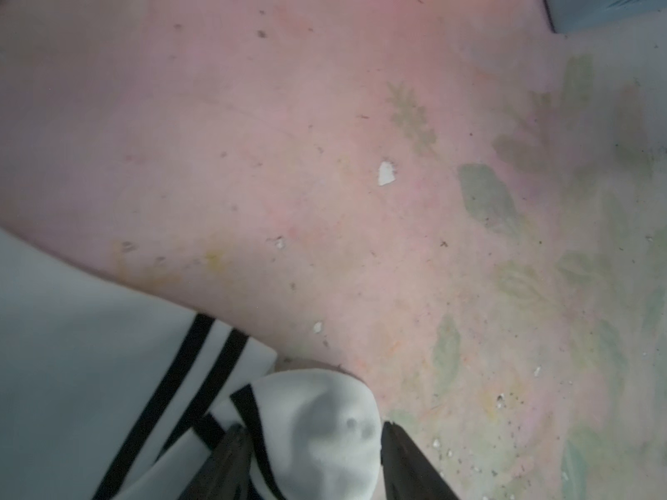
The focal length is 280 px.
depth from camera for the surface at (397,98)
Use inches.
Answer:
It's about 5.4 inches away.
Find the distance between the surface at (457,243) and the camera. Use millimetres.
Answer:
I'd estimate 146 millimetres.
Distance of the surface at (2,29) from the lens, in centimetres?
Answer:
That's 8.1 centimetres.
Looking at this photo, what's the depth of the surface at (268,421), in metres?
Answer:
The depth is 0.094 metres.
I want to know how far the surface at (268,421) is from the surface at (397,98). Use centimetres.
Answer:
That's roughly 14.0 centimetres.
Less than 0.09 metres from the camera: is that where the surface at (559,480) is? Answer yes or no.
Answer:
no
